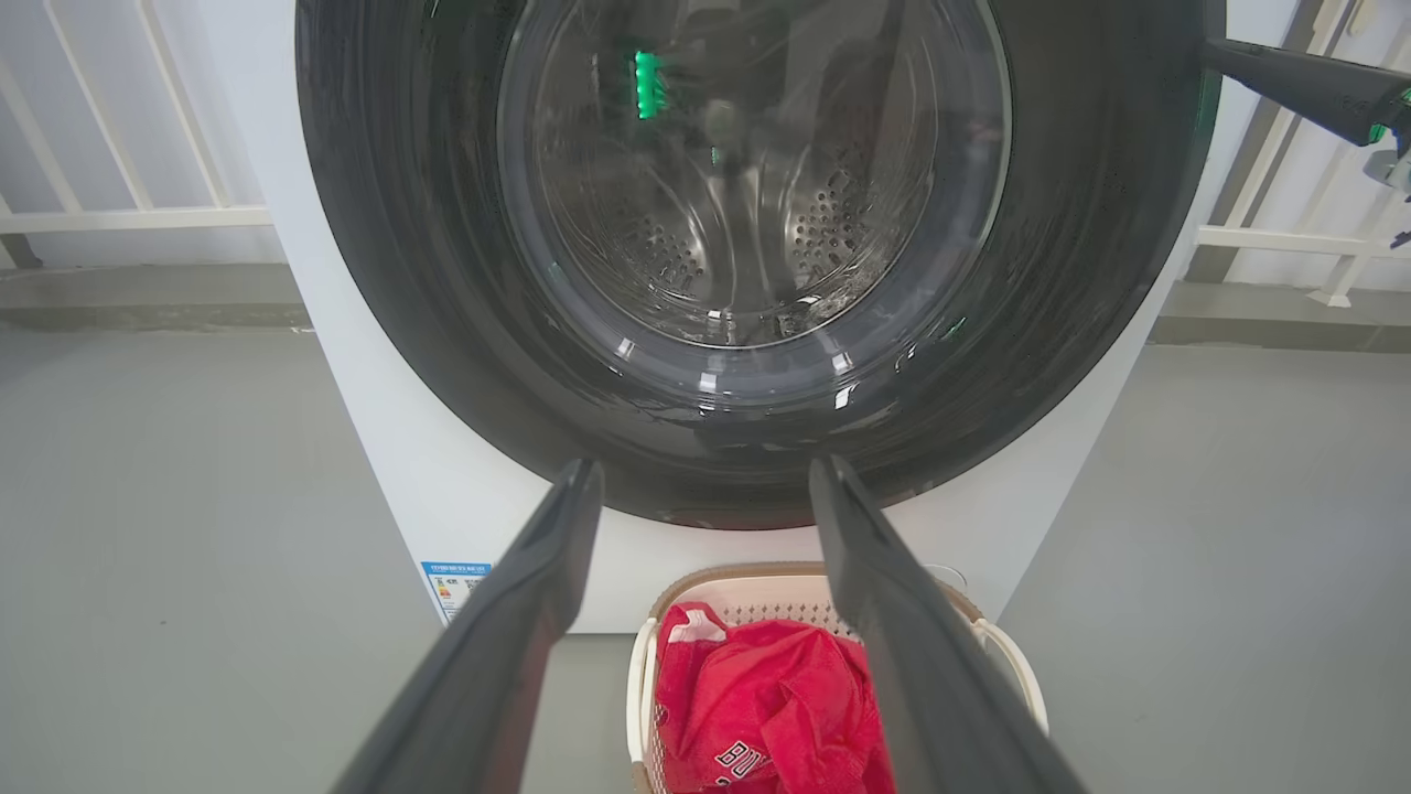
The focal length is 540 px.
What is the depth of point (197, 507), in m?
0.730
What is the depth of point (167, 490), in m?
0.757
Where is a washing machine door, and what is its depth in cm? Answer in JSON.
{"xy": [761, 441], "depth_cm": 38.5}
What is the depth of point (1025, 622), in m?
0.595
